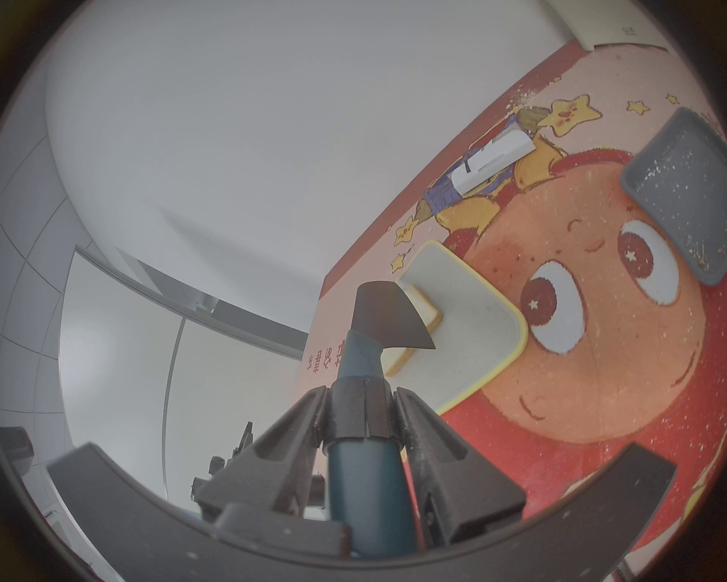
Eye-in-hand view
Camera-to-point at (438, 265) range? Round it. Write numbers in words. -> Twenty-three centimetres
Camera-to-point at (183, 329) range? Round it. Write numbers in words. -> Forty-eight centimetres
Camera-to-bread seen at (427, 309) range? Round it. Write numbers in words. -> Twenty-one centimetres
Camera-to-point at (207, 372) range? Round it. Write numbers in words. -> Fifty-one centimetres
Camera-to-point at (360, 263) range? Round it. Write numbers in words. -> Fifty centimetres
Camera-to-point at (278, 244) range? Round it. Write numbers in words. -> Sixty-nine centimetres
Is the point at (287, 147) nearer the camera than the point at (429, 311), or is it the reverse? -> The point at (429, 311)
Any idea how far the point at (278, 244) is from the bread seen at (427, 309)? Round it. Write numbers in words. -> Sixty-five centimetres
